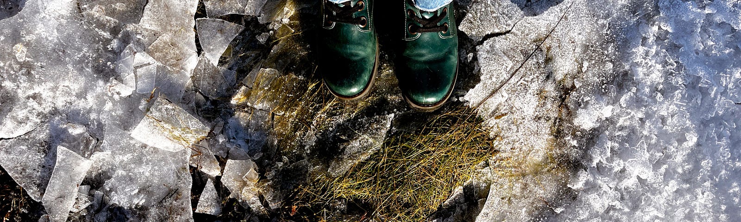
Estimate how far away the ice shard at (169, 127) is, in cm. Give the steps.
Endpoints: (154, 101), (205, 137)
True size ≈ 10.7 cm
Apparent size = √((205 − 154)² + (137 − 101)²) = 62 px
Focal length ≈ 660 px
Depth = focal length × true size / apparent size = 660 × 10.7 / 62 = 113.9 cm
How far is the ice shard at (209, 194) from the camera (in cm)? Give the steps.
Endpoints: (209, 178), (209, 214)
True size ≈ 6.4 cm
Apparent size = 214 − 178 = 36 px
Depth = focal length × true size / apparent size = 660 × 6.4 / 36 = 117.3 cm
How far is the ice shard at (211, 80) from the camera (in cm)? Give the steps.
Endpoints: (193, 73), (233, 91)
True size ≈ 7.9 cm
Apparent size = √((233 − 193)² + (91 − 73)²) = 44 px
Depth = focal length × true size / apparent size = 660 × 7.9 / 44 = 118.5 cm
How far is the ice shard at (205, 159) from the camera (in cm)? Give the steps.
Endpoints: (194, 144), (212, 178)
True size ≈ 6.8 cm
Apparent size = √((212 − 194)² + (178 − 144)²) = 38 px
Depth = focal length × true size / apparent size = 660 × 6.8 / 38 = 118.1 cm
